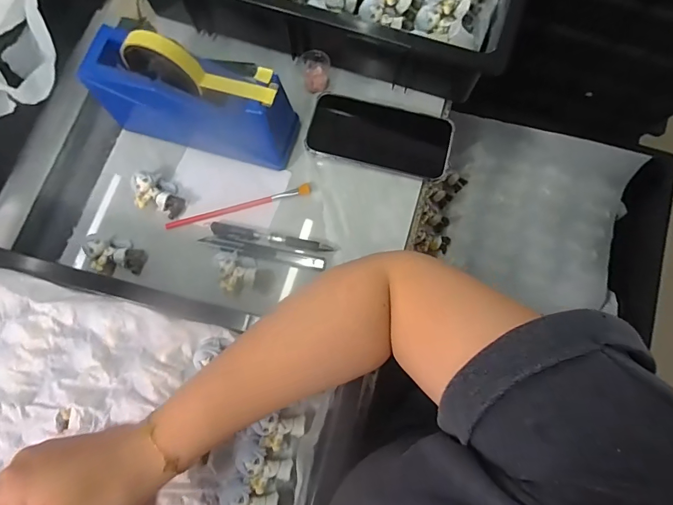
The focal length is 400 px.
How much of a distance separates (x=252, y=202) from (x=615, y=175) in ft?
1.845

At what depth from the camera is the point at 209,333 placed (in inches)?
15.36

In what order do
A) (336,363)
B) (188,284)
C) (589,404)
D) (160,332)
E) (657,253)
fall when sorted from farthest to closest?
(657,253) > (188,284) > (160,332) > (336,363) > (589,404)

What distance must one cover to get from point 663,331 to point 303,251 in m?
1.445

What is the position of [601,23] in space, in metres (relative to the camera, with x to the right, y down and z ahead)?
(0.484, -0.419, 0.740)

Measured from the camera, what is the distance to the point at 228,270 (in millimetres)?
424

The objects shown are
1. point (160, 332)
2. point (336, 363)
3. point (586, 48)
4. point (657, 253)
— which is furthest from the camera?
point (586, 48)

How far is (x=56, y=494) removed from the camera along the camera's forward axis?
0.218 metres

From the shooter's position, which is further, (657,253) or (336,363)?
(657,253)

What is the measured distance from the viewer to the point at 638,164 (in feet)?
2.014

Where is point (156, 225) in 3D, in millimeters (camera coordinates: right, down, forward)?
(-203, -31, 457)

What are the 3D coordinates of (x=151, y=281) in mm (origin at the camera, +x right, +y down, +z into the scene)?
(-204, 32, 447)

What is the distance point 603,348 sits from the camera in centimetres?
21.0

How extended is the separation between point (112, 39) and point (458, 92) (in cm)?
37.8

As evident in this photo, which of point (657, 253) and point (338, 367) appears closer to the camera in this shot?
point (338, 367)

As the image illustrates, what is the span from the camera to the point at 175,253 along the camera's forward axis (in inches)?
17.76

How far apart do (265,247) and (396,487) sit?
0.903ft

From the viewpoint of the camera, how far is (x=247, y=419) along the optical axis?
26.5 cm

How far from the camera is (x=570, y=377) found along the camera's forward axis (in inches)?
7.84

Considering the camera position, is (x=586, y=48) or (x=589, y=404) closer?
(x=589, y=404)

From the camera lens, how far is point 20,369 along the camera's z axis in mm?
392

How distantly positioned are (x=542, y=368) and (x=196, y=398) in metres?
0.204

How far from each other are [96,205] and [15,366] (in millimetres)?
184
